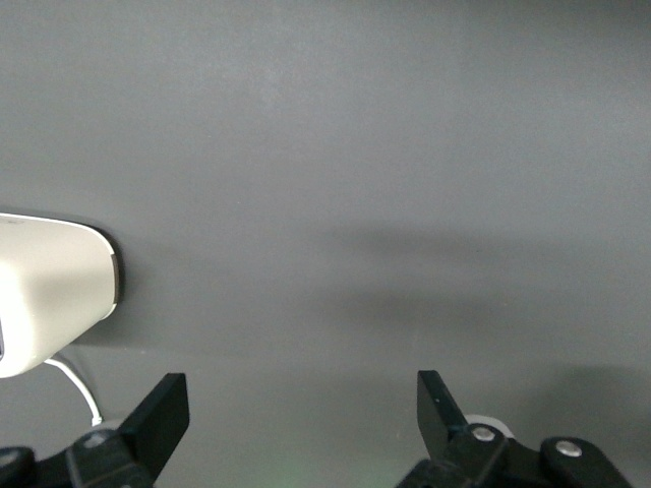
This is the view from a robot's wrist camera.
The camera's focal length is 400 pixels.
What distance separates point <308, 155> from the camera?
about 47.6cm

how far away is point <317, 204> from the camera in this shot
about 49.3cm

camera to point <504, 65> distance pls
about 43.8cm

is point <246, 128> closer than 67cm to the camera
yep

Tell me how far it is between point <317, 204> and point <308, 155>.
about 6.2cm

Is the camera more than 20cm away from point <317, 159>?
yep

